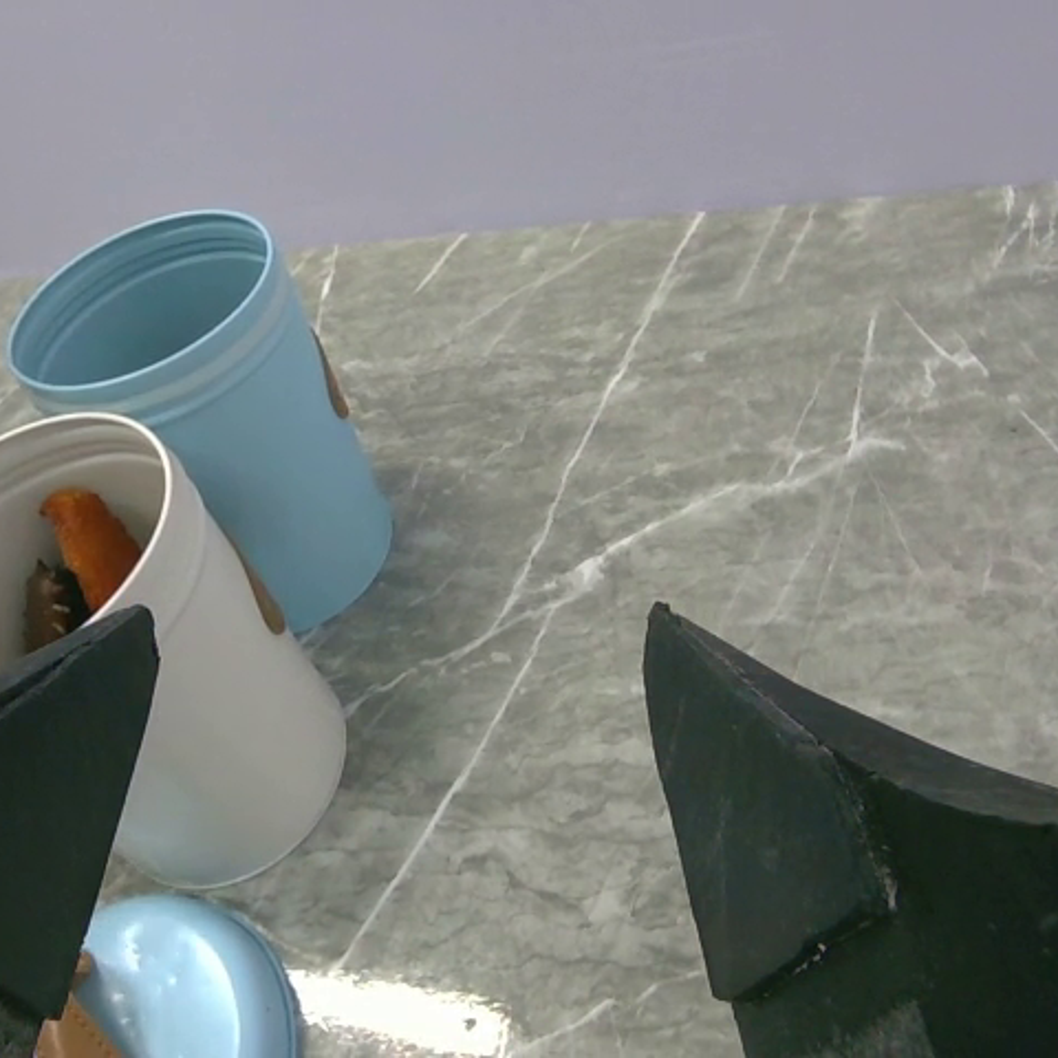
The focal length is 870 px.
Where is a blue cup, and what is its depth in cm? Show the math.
Location: (175, 329)
Endpoints: (80, 257), (391, 525)
Apparent span = √((391 - 80)² + (525 - 257)²) = 411 px
True span ≈ 17.6 cm
Distance = focal length · true span / apparent span = 870 · 17.6 / 411 = 37.3 cm
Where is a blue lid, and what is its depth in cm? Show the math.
Location: (184, 981)
Endpoints: (91, 976), (285, 976)
Apparent span = 285 - 91 = 194 px
True span ≈ 6.5 cm
Distance = focal length · true span / apparent span = 870 · 6.5 / 194 = 29.1 cm
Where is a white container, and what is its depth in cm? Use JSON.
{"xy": [239, 770], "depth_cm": 29.3}
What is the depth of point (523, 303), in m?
0.509
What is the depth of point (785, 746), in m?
0.089
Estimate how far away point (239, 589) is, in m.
0.282
